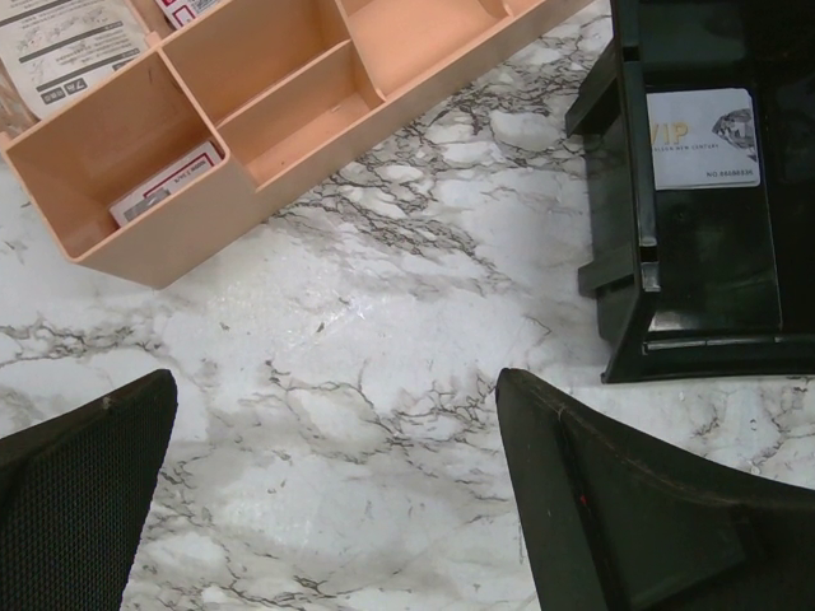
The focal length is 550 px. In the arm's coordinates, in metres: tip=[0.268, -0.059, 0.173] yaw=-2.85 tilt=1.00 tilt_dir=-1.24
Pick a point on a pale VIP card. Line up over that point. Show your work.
Pale VIP card: at (701, 120)
Going straight down, the gripper lands at: (363, 381)
Offset right in the image: about 0.192 m
Offset up in the image: about 0.146 m
Image right, in the arm's axes = (cos(yaw), sin(yaw)) = (cos(-2.85), sin(-2.85)) = (-0.958, -0.287)
Image up, in the arm's axes = (-sin(yaw), cos(yaw)) = (0.287, -0.958)
Move = offset right * image right + offset up * image up = 0.192 * (-0.958, -0.287) + 0.146 * (0.287, -0.958) = (-0.142, -0.195) m
Target = tip + move = (0.268, -0.059) + (-0.142, -0.195) = (0.126, -0.254) m
Length of the move = sqrt((-0.142)^2 + (-0.195)^2) = 0.241 m
Lined up already (within 0.02 m)? 0.241 >= 0.02, so no
